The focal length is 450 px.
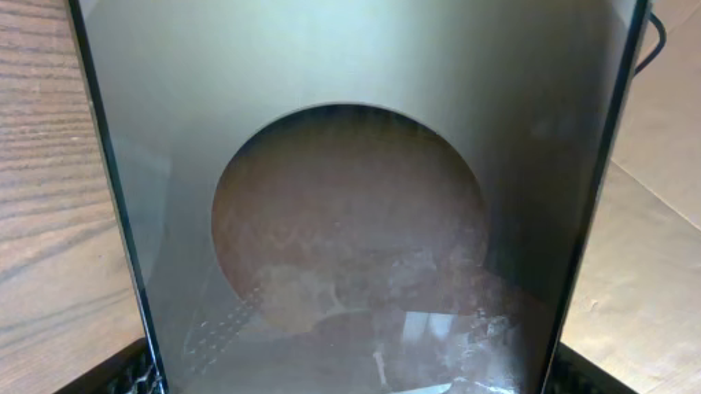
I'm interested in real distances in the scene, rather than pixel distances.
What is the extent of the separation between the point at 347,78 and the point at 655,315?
0.922 metres

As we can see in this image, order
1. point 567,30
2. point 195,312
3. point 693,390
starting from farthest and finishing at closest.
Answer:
point 693,390
point 195,312
point 567,30

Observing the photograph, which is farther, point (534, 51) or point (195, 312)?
point (195, 312)

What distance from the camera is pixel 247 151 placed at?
0.261 ft

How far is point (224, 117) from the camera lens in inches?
3.06

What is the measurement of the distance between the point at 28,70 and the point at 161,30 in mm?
87

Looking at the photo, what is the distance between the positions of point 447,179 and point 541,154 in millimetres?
17

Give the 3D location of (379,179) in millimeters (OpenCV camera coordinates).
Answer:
(5, -3, 80)

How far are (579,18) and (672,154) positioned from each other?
2.728ft

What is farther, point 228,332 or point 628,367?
point 628,367

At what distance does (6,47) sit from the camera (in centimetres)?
12.2

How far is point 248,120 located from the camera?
78 mm

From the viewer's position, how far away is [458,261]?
8.5 centimetres

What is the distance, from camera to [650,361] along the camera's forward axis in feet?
2.610

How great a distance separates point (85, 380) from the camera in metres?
0.072

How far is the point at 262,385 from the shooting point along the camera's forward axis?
0.099 m

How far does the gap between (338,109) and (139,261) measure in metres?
0.050

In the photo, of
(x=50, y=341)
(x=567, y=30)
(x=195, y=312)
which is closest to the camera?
(x=567, y=30)

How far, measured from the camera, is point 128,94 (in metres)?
0.077

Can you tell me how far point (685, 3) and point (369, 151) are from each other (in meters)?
0.856

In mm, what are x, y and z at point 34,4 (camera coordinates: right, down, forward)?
(-85, -52, 120)

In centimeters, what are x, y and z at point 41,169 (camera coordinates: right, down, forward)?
(-11.3, -1.0, 16.2)
